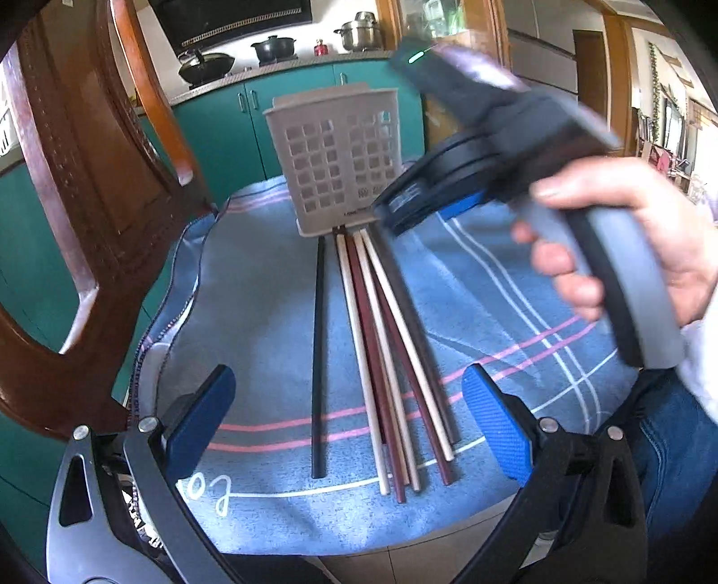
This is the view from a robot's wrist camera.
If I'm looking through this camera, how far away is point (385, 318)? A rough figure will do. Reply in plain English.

Estimated at 190 mm.

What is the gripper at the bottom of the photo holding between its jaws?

Nothing

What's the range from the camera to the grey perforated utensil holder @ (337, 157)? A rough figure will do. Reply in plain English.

Roughly 273 mm from the viewpoint.

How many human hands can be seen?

One

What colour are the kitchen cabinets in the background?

Teal green

